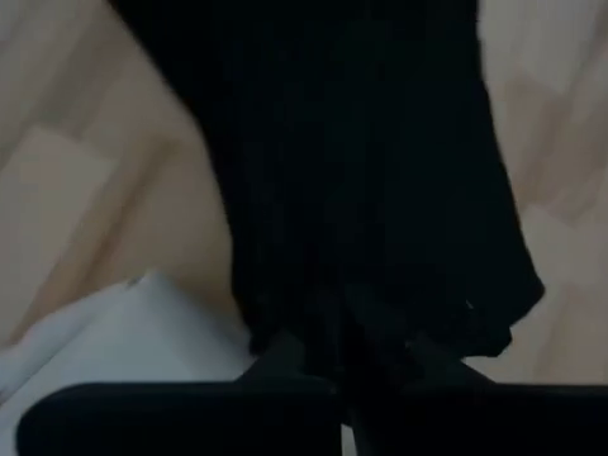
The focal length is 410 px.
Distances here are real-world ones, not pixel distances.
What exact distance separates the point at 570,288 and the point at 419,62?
186mm

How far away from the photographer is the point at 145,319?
199mm

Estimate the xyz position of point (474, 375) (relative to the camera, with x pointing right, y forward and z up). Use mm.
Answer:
(27, 63, -23)

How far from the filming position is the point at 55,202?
204 millimetres

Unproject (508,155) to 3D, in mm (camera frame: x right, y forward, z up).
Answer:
(138, 275, 49)

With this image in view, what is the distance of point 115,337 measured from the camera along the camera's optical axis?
19.2 cm

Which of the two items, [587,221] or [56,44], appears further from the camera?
[587,221]

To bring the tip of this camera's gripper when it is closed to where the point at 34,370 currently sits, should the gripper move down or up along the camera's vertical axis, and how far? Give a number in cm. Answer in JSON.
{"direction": "down", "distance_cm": 4.4}

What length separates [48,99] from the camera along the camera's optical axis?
207mm

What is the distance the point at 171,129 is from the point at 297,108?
7.0cm

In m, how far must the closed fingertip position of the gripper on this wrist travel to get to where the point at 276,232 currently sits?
0.121

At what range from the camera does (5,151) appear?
0.201 metres

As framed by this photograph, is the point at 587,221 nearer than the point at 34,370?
No

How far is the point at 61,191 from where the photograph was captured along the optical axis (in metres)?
0.205

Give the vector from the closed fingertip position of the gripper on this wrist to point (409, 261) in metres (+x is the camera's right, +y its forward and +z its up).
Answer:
(0.053, 0.138, 0.000)

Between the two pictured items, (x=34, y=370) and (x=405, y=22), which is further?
(x=405, y=22)

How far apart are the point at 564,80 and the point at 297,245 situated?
0.764 feet

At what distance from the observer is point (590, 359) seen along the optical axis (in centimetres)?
28.1

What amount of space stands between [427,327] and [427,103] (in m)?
0.140

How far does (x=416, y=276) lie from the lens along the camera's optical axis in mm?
246

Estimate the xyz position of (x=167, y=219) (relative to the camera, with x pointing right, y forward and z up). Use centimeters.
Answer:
(-7.2, 21.7, 0.4)

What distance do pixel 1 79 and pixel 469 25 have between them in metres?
0.277

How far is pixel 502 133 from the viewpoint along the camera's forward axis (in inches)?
10.85

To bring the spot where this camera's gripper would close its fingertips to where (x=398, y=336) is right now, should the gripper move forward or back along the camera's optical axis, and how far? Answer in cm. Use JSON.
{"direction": "back", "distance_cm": 3.5}

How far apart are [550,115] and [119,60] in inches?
11.05
